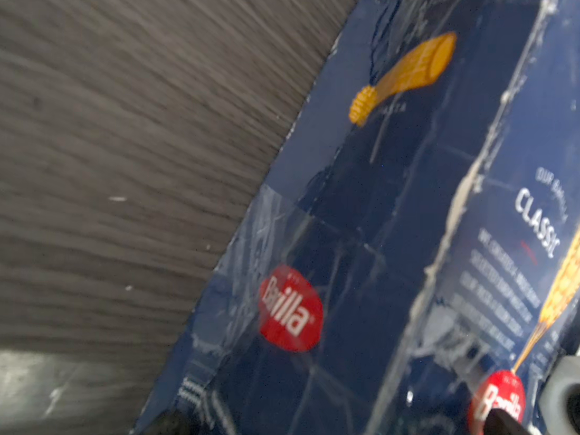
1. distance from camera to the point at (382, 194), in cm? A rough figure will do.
Approximately 8 centimeters
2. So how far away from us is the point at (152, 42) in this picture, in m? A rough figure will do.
Approximately 0.08 meters
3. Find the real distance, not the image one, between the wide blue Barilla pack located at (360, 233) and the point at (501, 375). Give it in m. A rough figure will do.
Approximately 0.05 meters
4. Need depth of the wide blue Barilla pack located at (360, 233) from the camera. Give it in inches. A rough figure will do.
Approximately 3 inches
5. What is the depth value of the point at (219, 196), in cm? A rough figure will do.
Approximately 10 centimeters
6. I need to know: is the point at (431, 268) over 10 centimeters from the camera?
No
